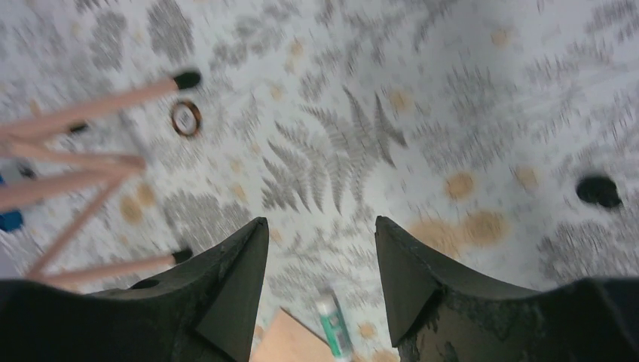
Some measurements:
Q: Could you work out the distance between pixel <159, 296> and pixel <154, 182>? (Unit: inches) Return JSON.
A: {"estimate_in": 14.3}
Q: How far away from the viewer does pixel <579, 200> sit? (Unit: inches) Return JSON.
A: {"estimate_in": 8.8}
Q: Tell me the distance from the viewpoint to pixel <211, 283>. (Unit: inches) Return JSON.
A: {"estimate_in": 3.1}
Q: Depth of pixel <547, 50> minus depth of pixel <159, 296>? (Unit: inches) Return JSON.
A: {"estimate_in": 5.8}
